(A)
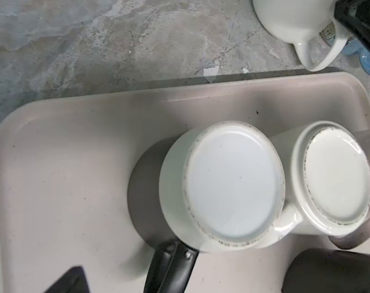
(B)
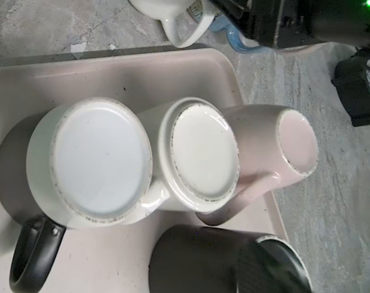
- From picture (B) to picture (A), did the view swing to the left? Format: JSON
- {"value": "yes"}
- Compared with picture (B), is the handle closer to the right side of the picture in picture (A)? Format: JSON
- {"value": "yes"}
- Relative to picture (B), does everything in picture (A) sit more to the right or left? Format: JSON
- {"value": "right"}
